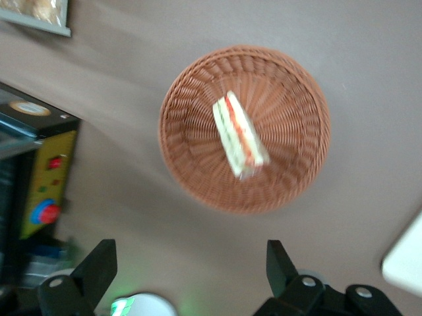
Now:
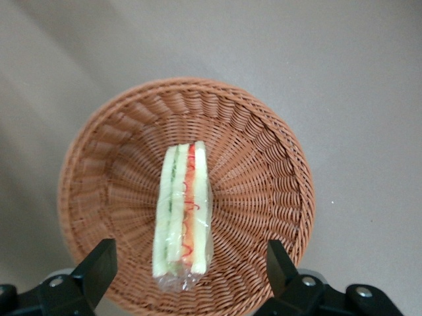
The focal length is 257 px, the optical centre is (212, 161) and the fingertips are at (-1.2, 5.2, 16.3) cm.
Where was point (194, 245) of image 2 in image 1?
[251, 150]
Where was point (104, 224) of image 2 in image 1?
[197, 171]
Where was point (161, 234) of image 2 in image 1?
[230, 152]
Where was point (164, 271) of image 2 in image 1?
[240, 170]
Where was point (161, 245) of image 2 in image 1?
[233, 157]
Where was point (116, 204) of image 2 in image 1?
[198, 157]
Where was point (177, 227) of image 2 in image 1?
[237, 145]
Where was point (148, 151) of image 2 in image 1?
[201, 114]
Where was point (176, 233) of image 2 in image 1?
[238, 148]
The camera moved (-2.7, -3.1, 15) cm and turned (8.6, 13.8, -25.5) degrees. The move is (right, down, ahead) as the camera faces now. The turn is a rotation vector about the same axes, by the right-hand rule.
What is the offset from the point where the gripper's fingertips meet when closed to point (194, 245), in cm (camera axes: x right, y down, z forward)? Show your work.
In image 1: (251, 150)
Lens distortion: small
Without the rotation = (251, 150) rotated by (-8.6, -13.8, 25.5) degrees = (183, 192)
Disparity in y = 192 - 245 = -53 px
Pixels from centre = 192 - 161 = 31 px
Depth = (focal length × move down - pixels from centre × move ahead) / disparity = (257 × (-3.1) - 31 × 15) / (-53) = (-796.7 - 465) / (-53) = -1261.7 / (-53) = 23.8 cm
Right of the camera = (x - centre x) × depth / focal length = (194 - 212) × 23.8 / 257 = -1.7 cm
Down from the camera = (y - centre y) × depth / focal length = (245 - 161) × 23.8 / 257 = 7.8 cm
Offset = (right, down, depth) - fingertips = (-1.7, 7.8, 23.8) - (-1.2, 5.2, 16.3) = (-0.5, 2.6, 7.5) cm
Is that point where the fingertips would close? no
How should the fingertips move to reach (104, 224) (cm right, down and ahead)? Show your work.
In image 1: (197, 171)
Lens distortion: small
Without the rotation = (197, 171) rotated by (-8.6, -13.8, 25.5) degrees = (122, 188)
Disparity in y = 188 - 224 = -36 px
Pixels from centre = 188 - 161 = 27 px
Depth = (focal length × move down - pixels from centre × move ahead) / disparity = (257 × (-3.1) - 27 × 15) / (-36) = (-796.7 - 405) / (-36) = -1201.7 / (-36) = 33.4 cm
Right of the camera ≈ -14.2 cm
Down from the camera ≈ 8.2 cm
Offset = (right, down, depth) - fingertips = (-14.2, 8.2, 33.4) - (-1.2, 5.2, 16.3) = (-13.0, 3.0, 17.1) cm
Is that point where the fingertips would close? no
